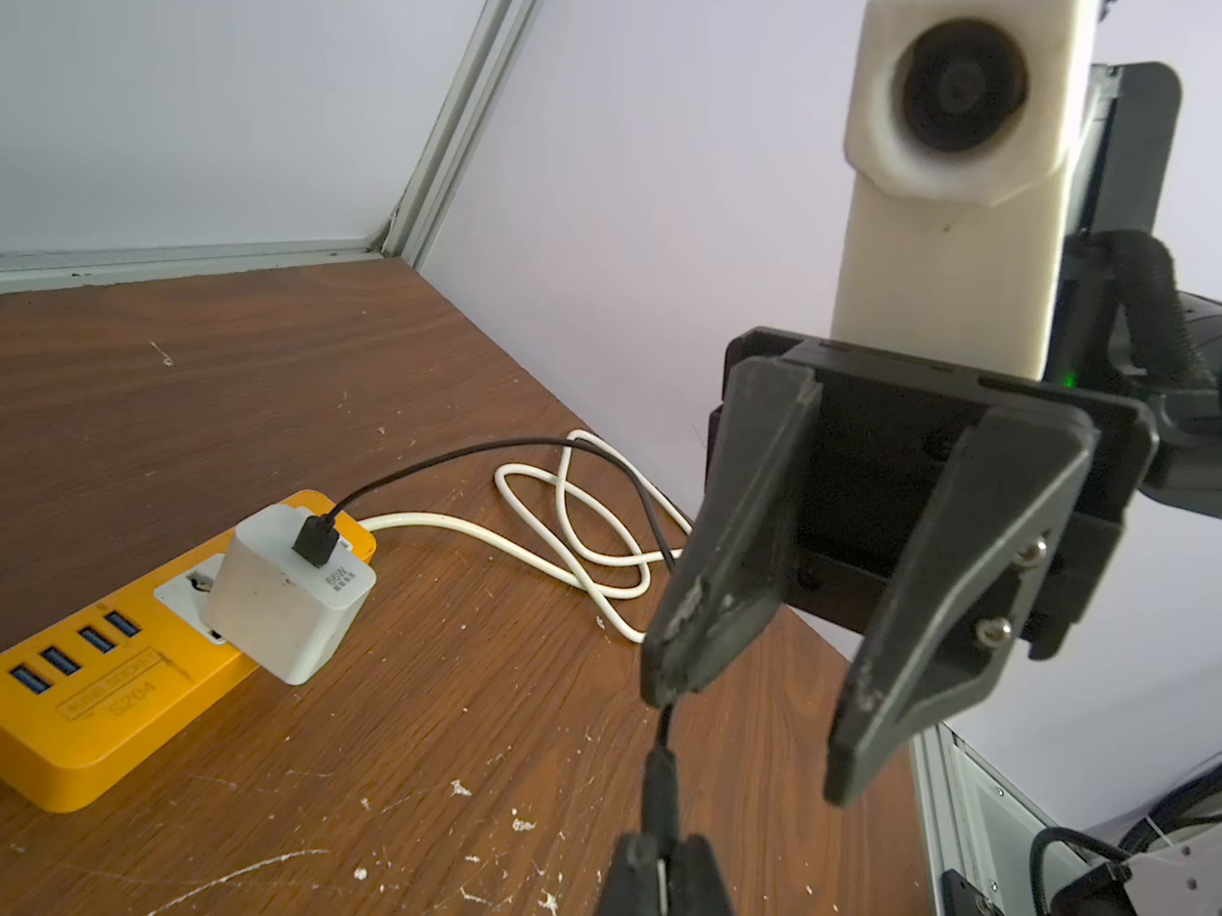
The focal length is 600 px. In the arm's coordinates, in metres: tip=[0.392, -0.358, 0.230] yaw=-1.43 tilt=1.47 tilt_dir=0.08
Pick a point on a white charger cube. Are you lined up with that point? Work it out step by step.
White charger cube: pixel (279, 605)
Where the gripper would land if it went straight down: below the image
Offset right in the image: about -0.085 m
Offset up in the image: about 0.126 m
Image right, in the arm's axes = (cos(yaw), sin(yaw)) = (cos(-1.43), sin(-1.43)) = (0.140, -0.990)
Image up, in the arm's axes = (-sin(yaw), cos(yaw)) = (0.990, 0.140)
Move = offset right * image right + offset up * image up = -0.085 * (0.140, -0.990) + 0.126 * (0.990, 0.140) = (0.113, 0.102) m
New position = tip + move = (0.392, -0.358) + (0.113, 0.102) = (0.505, -0.256) m
Length of the move = sqrt(0.113^2 + 0.102^2) = 0.152 m
Lined up (within 0.02 m)? 0.152 >= 0.02, so no
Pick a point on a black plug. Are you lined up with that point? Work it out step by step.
Black plug: pixel (315, 541)
Where the gripper would land if it went straight down: below the image
Offset right in the image: about -0.084 m
Offset up in the image: about 0.138 m
Image right, in the arm's axes = (cos(yaw), sin(yaw)) = (cos(-1.43), sin(-1.43)) = (0.140, -0.990)
Image up, in the arm's axes = (-sin(yaw), cos(yaw)) = (0.990, 0.140)
Move = offset right * image right + offset up * image up = -0.084 * (0.140, -0.990) + 0.138 * (0.990, 0.140) = (0.125, 0.102) m
New position = tip + move = (0.392, -0.358) + (0.125, 0.102) = (0.517, -0.256) m
Length of the move = sqrt(0.125^2 + 0.102^2) = 0.161 m
Lined up (within 0.02 m)? 0.161 >= 0.02, so no
